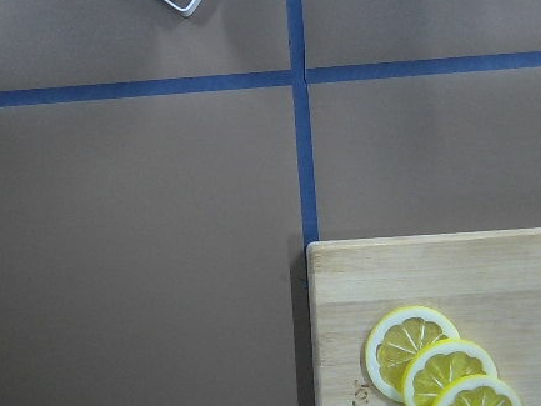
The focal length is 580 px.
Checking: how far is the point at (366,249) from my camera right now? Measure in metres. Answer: 0.364 metres
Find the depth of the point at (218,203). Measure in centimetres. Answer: 37.3 centimetres
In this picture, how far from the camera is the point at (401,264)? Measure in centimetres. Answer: 36.5 centimetres
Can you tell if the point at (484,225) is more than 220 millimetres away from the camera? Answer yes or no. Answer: yes
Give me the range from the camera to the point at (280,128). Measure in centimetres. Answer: 37.3 centimetres
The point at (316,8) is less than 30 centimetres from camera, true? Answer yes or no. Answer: no
